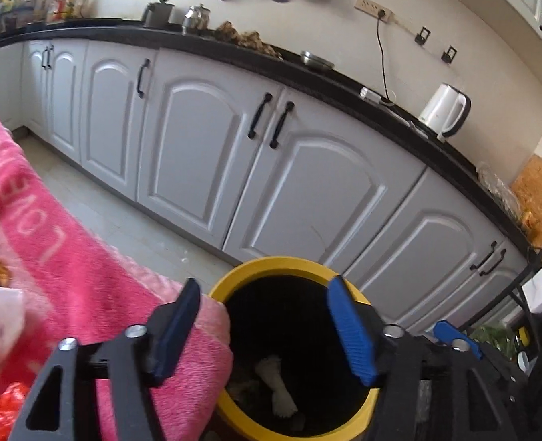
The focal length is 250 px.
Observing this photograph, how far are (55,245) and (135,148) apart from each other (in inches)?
26.84

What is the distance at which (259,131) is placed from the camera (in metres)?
0.598

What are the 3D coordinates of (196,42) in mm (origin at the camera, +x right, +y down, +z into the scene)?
(-185, -457, 489)

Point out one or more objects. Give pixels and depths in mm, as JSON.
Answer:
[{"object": "bin", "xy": [358, 426], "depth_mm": 198}, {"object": "pink blanket", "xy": [62, 241], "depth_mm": 182}]

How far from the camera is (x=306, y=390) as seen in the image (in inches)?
15.54

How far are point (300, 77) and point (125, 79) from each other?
22.39 inches

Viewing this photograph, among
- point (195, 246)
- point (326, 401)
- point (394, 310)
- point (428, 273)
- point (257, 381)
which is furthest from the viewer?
point (195, 246)

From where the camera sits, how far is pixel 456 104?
0.643m

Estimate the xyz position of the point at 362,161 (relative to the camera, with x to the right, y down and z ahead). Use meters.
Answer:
(0.223, -0.142, 0.559)

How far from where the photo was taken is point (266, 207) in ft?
2.348

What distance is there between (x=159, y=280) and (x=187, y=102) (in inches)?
21.98

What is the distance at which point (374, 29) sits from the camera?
74.9cm

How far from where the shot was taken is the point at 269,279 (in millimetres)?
355

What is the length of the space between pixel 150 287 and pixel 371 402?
0.978 feet

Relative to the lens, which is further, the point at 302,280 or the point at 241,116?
the point at 241,116

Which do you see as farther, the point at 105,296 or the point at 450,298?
the point at 450,298

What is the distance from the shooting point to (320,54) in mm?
887

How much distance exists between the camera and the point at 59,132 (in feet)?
2.717
